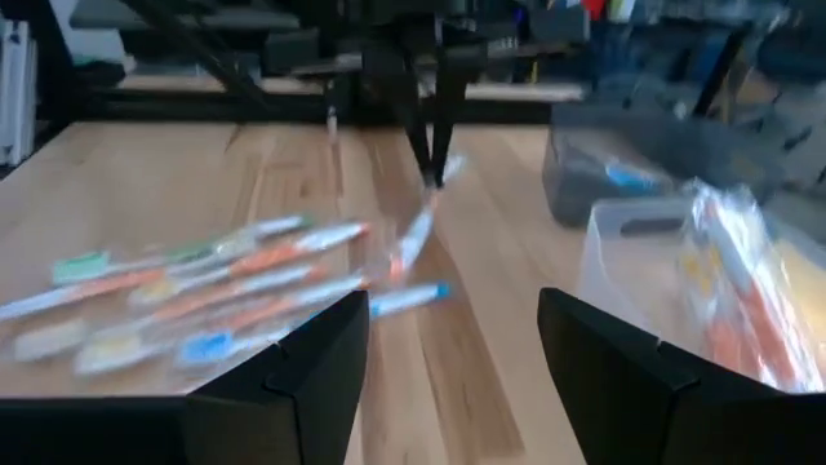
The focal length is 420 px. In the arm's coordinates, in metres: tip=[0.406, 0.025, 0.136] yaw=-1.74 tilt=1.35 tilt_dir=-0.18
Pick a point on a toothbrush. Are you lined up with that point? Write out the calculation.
Toothbrush: at (413, 235)
Spot straight below the gripper: below the image
Gap right in the image ≈ -0.012 m
Gap up in the image ≈ 0.230 m
Image right, in the arm's axes = (cos(yaw), sin(yaw)) = (cos(-1.74), sin(-1.74)) = (-0.168, -0.986)
Image up, in the arm's axes = (-sin(yaw), cos(yaw)) = (0.986, -0.168)
Move = gap right × image right + gap up × image up = -0.012 × (-0.168, -0.986) + 0.230 × (0.986, -0.168) = (0.229, -0.027) m
Target = tip + move = (0.406, 0.025) + (0.229, -0.027) = (0.635, -0.002) m
Distance to move = √(0.229² + (-0.027)²) = 0.231 m
Lined up (within 0.02 m)? 0.231 ≥ 0.02, so no
